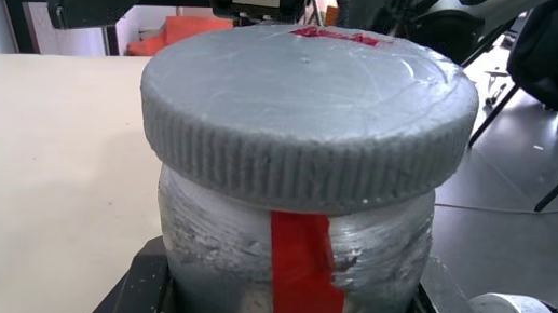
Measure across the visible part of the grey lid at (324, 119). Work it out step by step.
Actual size ≈ 4.5 cm
Opposite edges: (143, 111), (471, 126)
Size in pixels = √((471 - 143)² + (126 - 111)²) = 328 px
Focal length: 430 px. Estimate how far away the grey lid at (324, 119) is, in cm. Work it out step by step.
Distance from the camera = focal length × actual size / size in pixels = 430 × 4.5 / 328 = 5.9 cm
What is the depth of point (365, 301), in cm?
6.1
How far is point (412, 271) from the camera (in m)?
0.064
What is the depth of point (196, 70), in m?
0.065
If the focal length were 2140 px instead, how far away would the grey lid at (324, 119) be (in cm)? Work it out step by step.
Distance from the camera = focal length × actual size / size in pixels = 2140 × 4.5 / 328 = 29.4 cm
